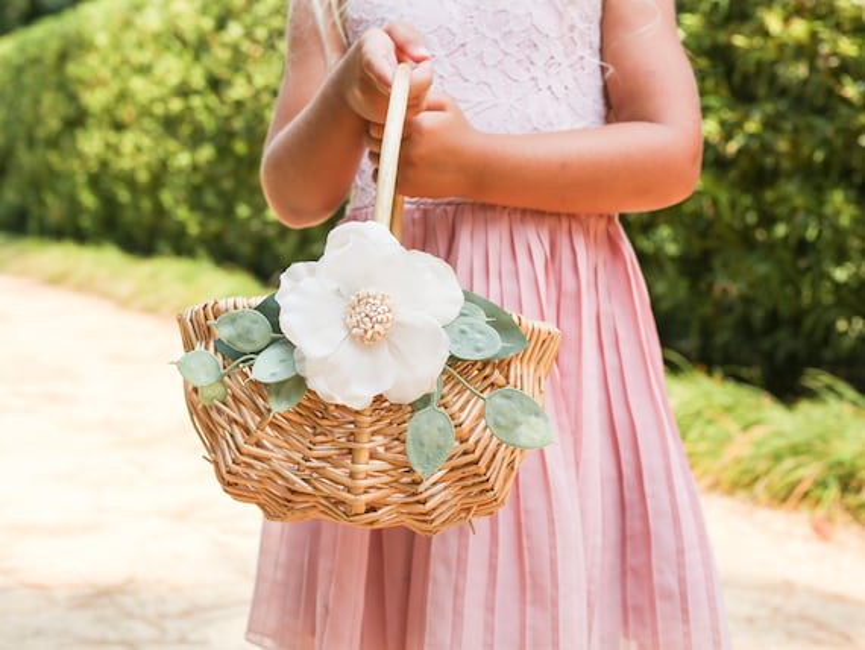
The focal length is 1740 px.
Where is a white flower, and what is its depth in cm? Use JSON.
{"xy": [369, 316], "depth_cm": 109.3}
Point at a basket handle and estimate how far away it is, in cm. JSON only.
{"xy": [392, 154], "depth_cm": 117.3}
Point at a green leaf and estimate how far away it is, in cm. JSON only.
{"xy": [428, 441], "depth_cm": 107.2}
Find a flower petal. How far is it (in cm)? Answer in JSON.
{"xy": [349, 372], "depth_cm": 107.1}
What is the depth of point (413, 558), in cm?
135.2
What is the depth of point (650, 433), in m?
1.38
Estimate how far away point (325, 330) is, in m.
1.09
